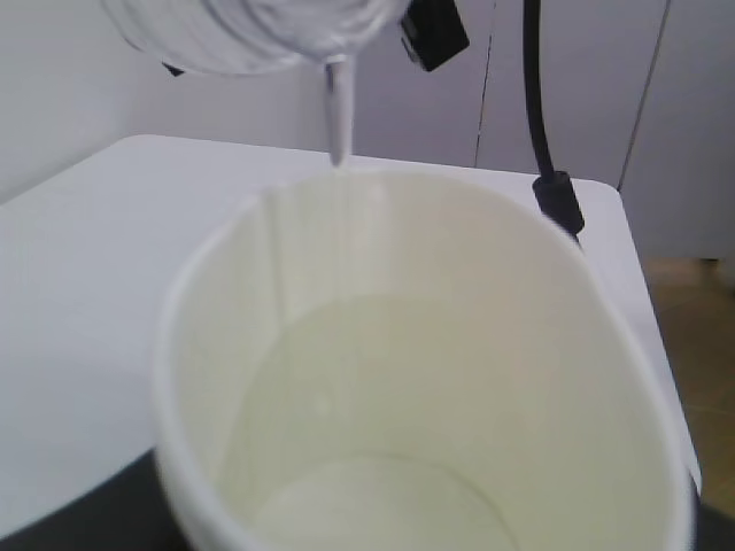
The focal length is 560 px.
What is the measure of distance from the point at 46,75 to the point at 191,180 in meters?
0.164

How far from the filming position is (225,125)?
90.0 cm

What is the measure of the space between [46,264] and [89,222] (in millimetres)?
71

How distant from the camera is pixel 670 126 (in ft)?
4.403

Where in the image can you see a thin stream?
[339,109]

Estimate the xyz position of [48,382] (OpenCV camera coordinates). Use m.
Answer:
(-0.193, 0.076, 0.346)

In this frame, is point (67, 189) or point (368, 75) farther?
point (368, 75)

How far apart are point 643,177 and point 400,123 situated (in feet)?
2.043

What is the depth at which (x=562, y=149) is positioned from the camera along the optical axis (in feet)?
4.628

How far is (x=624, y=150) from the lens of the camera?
1390 millimetres

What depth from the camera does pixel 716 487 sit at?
102.0 centimetres

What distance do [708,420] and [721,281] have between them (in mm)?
565

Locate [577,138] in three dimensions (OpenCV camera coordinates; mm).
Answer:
(512, -291, 1390)

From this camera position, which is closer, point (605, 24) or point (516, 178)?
point (516, 178)

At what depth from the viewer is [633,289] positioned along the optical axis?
437 millimetres

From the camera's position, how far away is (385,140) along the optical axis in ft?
4.846

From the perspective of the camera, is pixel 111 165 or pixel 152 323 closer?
pixel 152 323

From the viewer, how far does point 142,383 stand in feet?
1.133
